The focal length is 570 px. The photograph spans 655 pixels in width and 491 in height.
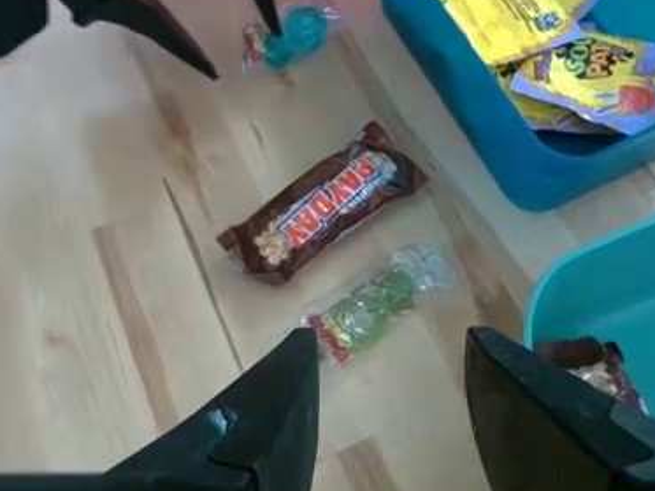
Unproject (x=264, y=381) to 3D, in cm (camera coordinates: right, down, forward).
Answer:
(-0.9, 1.9, 8.1)

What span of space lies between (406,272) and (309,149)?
0.283 ft

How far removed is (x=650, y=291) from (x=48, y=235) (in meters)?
0.296

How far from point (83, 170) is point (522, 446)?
0.292 m

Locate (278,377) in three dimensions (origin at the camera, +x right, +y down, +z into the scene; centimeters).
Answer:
(-0.7, 1.9, 8.2)

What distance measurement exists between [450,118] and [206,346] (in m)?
0.175

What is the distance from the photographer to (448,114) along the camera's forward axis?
313 mm

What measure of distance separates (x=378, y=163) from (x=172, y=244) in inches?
4.37

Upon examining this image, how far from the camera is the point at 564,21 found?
0.973ft

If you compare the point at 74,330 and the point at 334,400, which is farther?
the point at 74,330

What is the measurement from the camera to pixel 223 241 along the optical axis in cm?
27.9

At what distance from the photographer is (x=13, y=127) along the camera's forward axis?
1.086ft

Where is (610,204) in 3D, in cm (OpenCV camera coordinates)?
(14.3, -2.1, 28.5)

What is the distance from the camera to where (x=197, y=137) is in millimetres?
319

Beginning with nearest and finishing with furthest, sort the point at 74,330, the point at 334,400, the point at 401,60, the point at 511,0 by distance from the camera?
the point at 334,400 < the point at 74,330 < the point at 511,0 < the point at 401,60

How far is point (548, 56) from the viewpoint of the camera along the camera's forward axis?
0.957 feet

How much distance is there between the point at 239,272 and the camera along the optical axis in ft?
0.938

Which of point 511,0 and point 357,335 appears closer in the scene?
point 357,335

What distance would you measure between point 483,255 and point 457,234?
17 mm

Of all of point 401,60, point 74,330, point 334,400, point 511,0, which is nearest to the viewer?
point 334,400

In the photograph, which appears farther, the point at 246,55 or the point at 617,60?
the point at 246,55

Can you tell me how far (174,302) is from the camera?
28.3cm

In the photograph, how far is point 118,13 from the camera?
0.269 m
